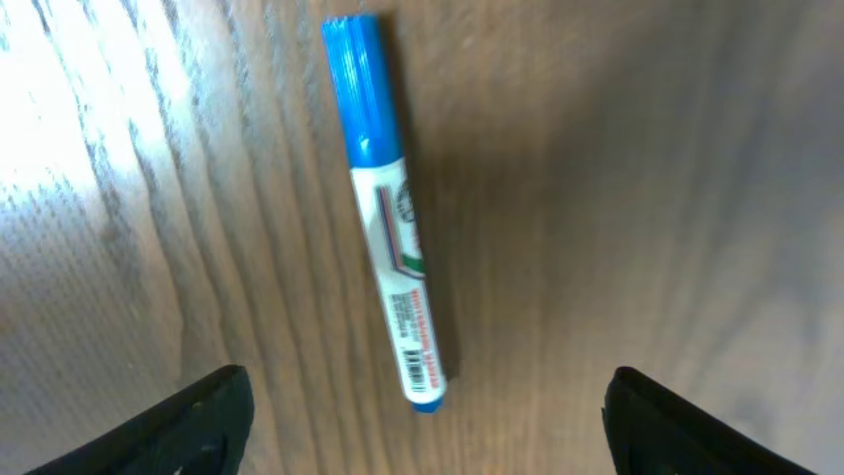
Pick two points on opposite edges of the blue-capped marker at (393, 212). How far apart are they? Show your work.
Physical span ≈ 1.5 cm
Edge pixels: (362, 219), (412, 209)
Span in the image = √((412 - 362)² + (219 - 209)²) = 51 px
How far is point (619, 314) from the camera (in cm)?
17.9
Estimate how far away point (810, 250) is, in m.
0.180
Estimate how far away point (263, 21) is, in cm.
11.4
